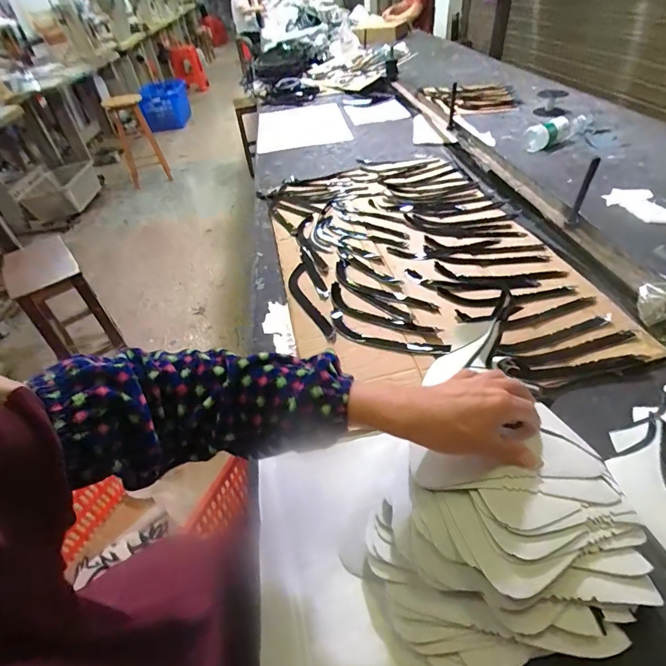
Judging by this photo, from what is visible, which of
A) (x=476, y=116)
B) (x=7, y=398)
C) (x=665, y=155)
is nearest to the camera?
(x=7, y=398)

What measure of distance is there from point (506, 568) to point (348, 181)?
94.8cm

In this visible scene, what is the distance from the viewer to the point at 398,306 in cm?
63.7

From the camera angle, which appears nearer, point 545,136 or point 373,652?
point 373,652

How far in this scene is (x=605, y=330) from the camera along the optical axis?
56.0cm

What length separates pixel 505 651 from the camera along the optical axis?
0.31 m

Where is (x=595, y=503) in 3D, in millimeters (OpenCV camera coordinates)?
(224, 146, 331)

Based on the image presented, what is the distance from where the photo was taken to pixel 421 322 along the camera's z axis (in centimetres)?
60.4

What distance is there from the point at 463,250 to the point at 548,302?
0.20 metres

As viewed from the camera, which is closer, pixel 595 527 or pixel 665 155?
pixel 595 527

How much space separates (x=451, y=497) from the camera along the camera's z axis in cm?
33.0

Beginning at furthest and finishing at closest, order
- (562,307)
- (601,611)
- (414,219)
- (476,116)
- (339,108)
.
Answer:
(339,108), (476,116), (414,219), (562,307), (601,611)

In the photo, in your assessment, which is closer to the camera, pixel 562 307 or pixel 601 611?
pixel 601 611

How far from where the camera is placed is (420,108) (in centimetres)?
148.2

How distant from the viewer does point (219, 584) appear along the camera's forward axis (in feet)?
1.50

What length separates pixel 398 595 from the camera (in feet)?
1.10

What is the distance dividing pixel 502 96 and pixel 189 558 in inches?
74.74

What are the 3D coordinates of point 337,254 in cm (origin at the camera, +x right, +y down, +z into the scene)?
(1.0, -15.6, 77.6)

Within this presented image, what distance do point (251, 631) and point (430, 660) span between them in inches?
9.18

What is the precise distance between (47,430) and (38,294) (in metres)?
1.54

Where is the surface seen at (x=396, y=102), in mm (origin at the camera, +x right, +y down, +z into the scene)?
(274, -998, 1686)

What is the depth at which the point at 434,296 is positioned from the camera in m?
0.65

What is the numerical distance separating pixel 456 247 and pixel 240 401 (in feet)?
1.93
